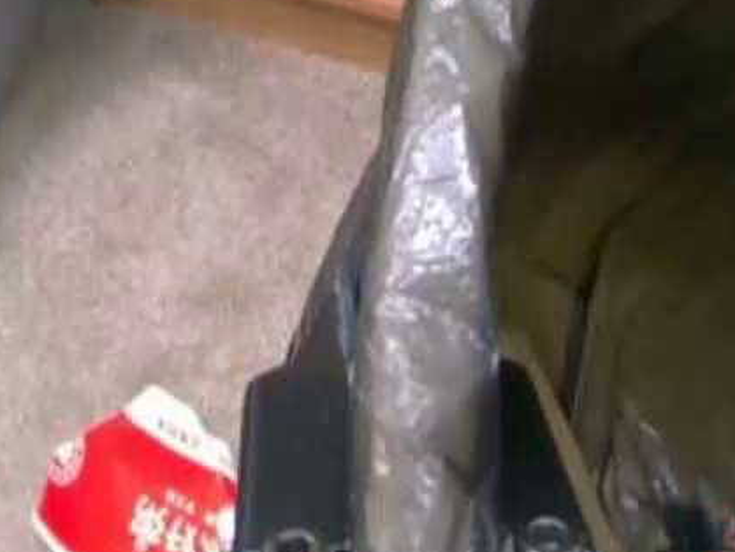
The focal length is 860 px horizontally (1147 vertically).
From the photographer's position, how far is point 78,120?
0.854m

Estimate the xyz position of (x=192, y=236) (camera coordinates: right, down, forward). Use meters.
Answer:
(-0.161, -0.027, 0.777)

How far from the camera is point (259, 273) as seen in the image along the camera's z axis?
2.488 ft

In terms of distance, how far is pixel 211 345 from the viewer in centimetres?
70.1

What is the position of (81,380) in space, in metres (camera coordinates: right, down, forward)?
(-0.229, 0.062, 0.667)

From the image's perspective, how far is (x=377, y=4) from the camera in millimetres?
935

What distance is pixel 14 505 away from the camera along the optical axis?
59.2 centimetres

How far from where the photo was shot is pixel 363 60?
0.966 m

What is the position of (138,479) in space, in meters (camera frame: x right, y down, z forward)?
(-0.151, 0.100, 0.549)

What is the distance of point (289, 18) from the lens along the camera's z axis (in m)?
0.966

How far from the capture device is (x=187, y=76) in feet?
3.022

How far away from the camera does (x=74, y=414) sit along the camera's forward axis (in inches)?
25.41
